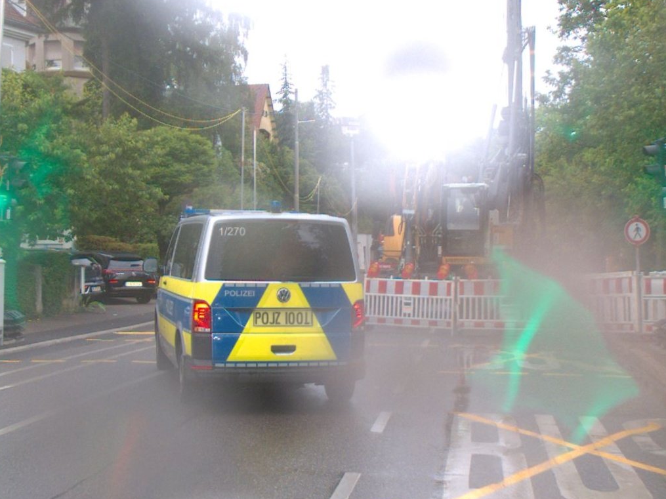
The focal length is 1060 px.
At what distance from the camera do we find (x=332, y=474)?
771 cm

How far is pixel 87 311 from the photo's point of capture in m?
26.1

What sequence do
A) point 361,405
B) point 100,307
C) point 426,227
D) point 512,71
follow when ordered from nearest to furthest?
point 361,405 < point 426,227 < point 100,307 < point 512,71

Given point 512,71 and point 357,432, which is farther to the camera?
point 512,71

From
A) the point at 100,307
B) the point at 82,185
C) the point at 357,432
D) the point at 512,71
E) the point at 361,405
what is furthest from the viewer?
the point at 512,71

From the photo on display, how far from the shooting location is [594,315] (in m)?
18.8

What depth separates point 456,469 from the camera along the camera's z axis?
792cm

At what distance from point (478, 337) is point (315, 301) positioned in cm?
1070

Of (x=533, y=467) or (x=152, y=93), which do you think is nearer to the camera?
(x=533, y=467)

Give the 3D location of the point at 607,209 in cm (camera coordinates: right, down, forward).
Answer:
(1053, -145, 4073)

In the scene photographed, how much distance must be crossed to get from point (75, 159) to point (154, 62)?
60.9 feet

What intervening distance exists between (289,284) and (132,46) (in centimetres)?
3134

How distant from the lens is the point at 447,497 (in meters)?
7.02

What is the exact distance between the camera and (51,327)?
21.8 meters

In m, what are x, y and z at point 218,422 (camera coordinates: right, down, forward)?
(-1.07, 1.54, 9.85)

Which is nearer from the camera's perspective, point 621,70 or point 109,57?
point 621,70

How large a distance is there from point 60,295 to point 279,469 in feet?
58.4

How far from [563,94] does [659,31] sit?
21856mm

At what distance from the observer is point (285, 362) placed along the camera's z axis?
10.1m

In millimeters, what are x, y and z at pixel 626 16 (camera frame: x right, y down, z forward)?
(7806, -5903, 28318)

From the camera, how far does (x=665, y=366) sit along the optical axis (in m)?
13.6

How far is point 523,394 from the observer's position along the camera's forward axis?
1197 cm

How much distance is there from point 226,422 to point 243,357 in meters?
0.60
